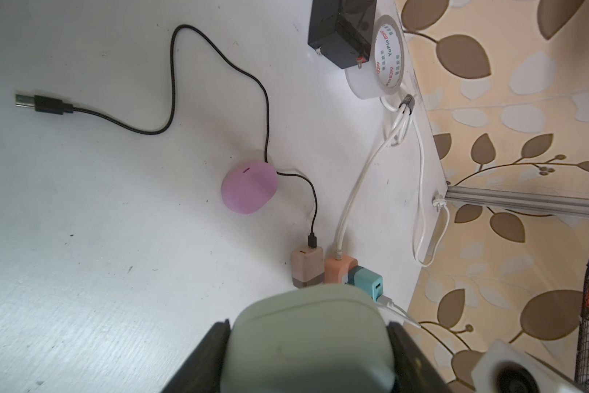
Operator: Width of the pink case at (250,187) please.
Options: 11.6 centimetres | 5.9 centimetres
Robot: 5.9 centimetres
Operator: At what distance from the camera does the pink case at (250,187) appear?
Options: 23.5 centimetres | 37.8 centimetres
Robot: 23.5 centimetres
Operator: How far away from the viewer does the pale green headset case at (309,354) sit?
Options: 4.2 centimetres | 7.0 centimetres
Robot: 7.0 centimetres
